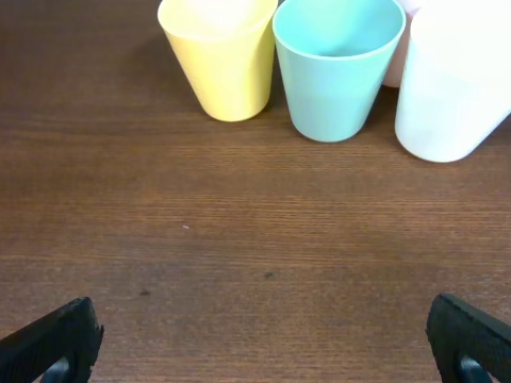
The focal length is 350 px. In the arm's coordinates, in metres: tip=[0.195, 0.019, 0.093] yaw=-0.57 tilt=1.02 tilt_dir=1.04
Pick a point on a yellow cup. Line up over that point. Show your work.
Yellow cup: pixel (236, 94)
Going straight down, the gripper lands at: (280, 361)
Error right in the image ≈ -0.028 m
Error up in the image ≈ 0.171 m
Image right, in the arm's axes = (cos(yaw), sin(yaw)) = (cos(-0.57), sin(-0.57)) = (0.842, -0.540)
Image up, in the arm's axes = (-sin(yaw), cos(yaw)) = (0.540, 0.842)
Move = error right × image right + error up × image up = -0.028 × (0.842, -0.540) + 0.171 × (0.540, 0.842) = (0.069, 0.159) m
Goal = tip + move = (0.195, 0.019) + (0.069, 0.159) = (0.264, 0.178) m
Length of the move = √(0.069² + 0.159²) = 0.173 m
Lined up to begin with (within 0.02 m)? 0.173 ≥ 0.02, so no
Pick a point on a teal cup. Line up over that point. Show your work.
Teal cup: pixel (338, 35)
Going straight down, the gripper lands at: (280, 361)
Error right in the image ≈ 0.046 m
Error up in the image ≈ 0.204 m
Image right, in the arm's axes = (cos(yaw), sin(yaw)) = (cos(-0.57), sin(-0.57)) = (0.842, -0.540)
Image up, in the arm's axes = (-sin(yaw), cos(yaw)) = (0.540, 0.842)
Move = error right × image right + error up × image up = 0.046 × (0.842, -0.540) + 0.204 × (0.540, 0.842) = (0.149, 0.147) m
Goal = tip + move = (0.195, 0.019) + (0.149, 0.147) = (0.344, 0.166) m
Length of the move = √(0.149² + 0.147²) = 0.209 m
Lined up to begin with (within 0.02 m)? 0.209 ≥ 0.02, so no
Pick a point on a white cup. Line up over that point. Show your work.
White cup: pixel (487, 47)
Going straight down, the gripper lands at: (280, 361)
Error right in the image ≈ 0.122 m
Error up in the image ≈ 0.152 m
Image right, in the arm's axes = (cos(yaw), sin(yaw)) = (cos(-0.57), sin(-0.57)) = (0.842, -0.540)
Image up, in the arm's axes = (-sin(yaw), cos(yaw)) = (0.540, 0.842)
Move = error right × image right + error up × image up = 0.122 × (0.842, -0.540) + 0.152 × (0.540, 0.842) = (0.185, 0.062) m
Goal = tip + move = (0.195, 0.019) + (0.185, 0.062) = (0.380, 0.081) m
Length of the move = √(0.185² + 0.062²) = 0.195 m
Lined up to begin with (within 0.02 m)? 0.195 ≥ 0.02, so no
